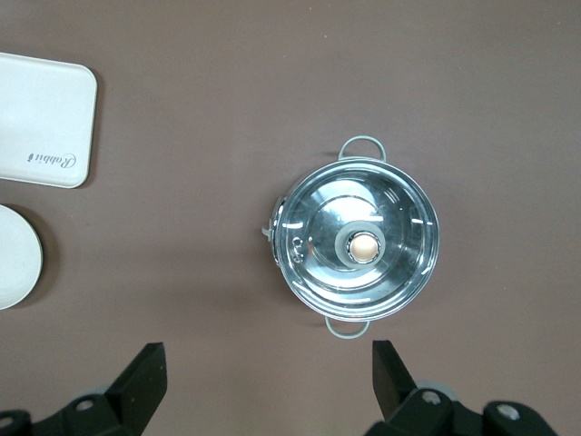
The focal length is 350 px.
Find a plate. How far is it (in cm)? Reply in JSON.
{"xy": [21, 249], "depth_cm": 63.7}
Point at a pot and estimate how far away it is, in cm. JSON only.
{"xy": [351, 232], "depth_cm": 48.1}
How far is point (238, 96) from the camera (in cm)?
62.7
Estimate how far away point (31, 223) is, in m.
0.646
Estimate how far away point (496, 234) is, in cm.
64.3
